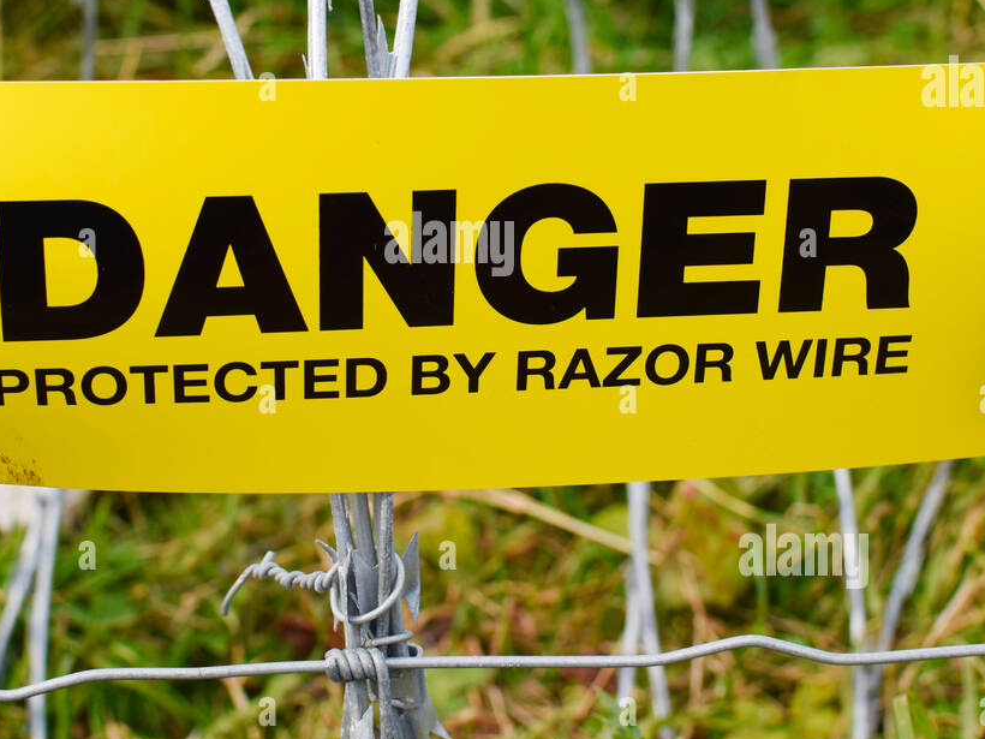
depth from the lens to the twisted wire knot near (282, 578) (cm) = 36.2
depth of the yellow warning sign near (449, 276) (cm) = 35.8
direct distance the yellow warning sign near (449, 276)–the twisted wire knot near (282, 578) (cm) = 8.2
